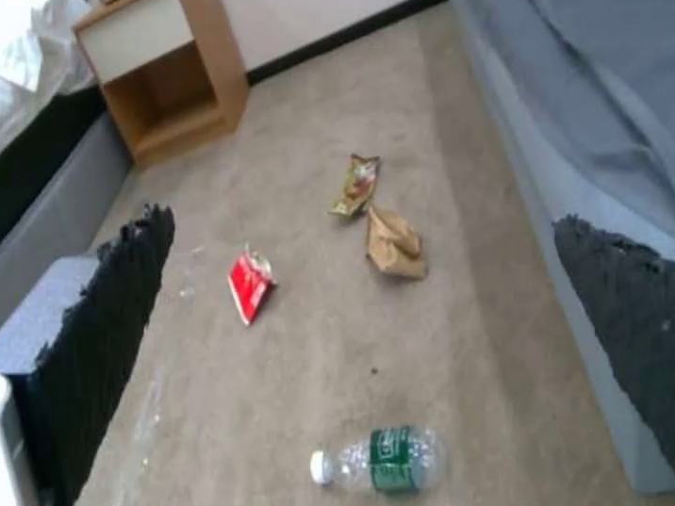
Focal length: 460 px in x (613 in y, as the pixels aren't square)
Range to the point at (624, 75)? A rough figure will do. Tell me briefly.
Measured from the camera, the point at (624, 75) is 45cm away.

Please tell me the depth of the point at (435, 467) as seen from the camera. A rough figure will do. Use a full sentence.
From where the picture was taken, the point at (435, 467) is about 64cm away.

Can you tell how far the point at (671, 206) is from the camera? A rough figure will do. Use a full sentence.
From where the picture was taken, the point at (671, 206) is about 35cm away.

Compute the depth of the point at (293, 68) in camera coordinates. A rough figure will do. Use a full sentence.
The range from the camera to the point at (293, 68) is 181cm.

What's the length of the vector from the point at (39, 96) to the point at (293, 68)? A rough figure will do. Use a full sentence.
From the point at (39, 96) to the point at (293, 68) it is 89cm.

What depth does the camera see the point at (408, 89) at? A rough figure will do. Use a full sentence.
The picture puts the point at (408, 89) at a depth of 135cm.

